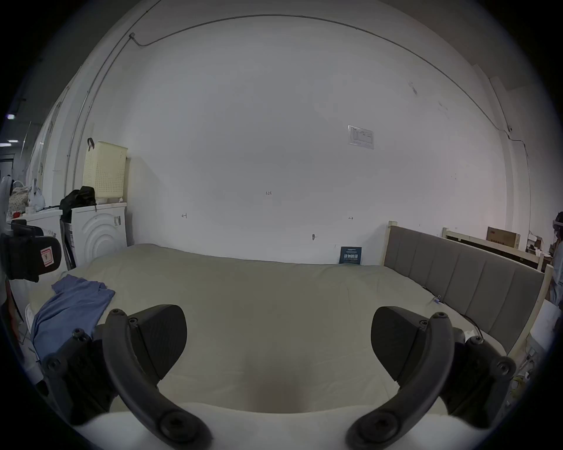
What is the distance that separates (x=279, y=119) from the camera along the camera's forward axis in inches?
40.91

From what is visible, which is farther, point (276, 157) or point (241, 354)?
point (276, 157)

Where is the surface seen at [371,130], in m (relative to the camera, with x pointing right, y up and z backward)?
(0.703, 0.745, -1.053)

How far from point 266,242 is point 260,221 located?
0.15 meters

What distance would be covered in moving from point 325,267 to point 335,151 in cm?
81.6

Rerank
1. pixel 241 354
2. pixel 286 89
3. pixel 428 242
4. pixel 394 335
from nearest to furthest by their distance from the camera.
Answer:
1. pixel 394 335
2. pixel 241 354
3. pixel 428 242
4. pixel 286 89

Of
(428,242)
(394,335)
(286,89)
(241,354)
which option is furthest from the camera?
(286,89)

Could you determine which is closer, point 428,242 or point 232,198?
point 428,242

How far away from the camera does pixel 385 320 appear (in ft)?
0.21

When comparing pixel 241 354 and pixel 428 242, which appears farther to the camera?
pixel 428 242

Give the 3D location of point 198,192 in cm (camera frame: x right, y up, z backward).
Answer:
(-60.4, 23.6, -109.9)

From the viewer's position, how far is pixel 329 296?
67.1 cm

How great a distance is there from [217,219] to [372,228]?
1153 mm

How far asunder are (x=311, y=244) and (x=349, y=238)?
0.958 feet

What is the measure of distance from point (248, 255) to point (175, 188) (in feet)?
2.51

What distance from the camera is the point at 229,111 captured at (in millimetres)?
1018

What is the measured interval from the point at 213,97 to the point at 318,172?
1.03m

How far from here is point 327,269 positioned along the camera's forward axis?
100.9 cm

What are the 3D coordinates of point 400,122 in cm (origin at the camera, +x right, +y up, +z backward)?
(104.1, 90.2, -103.6)

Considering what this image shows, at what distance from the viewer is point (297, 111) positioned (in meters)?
1.03

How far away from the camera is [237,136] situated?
1051mm

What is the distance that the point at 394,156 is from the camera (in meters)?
1.08

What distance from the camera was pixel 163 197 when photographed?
1.10 m
